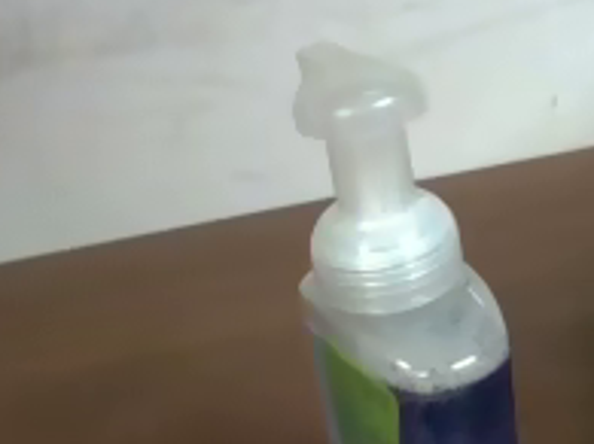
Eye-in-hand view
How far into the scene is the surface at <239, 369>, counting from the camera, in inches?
18.7 in
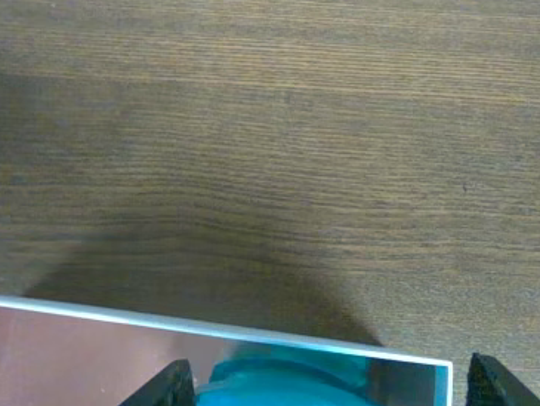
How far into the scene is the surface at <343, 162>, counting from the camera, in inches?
10.9 in
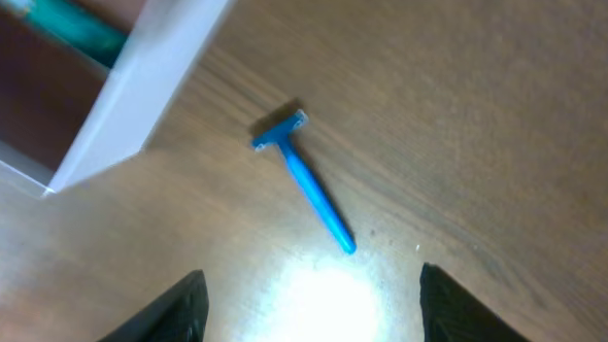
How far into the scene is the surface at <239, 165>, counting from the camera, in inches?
9.7 in
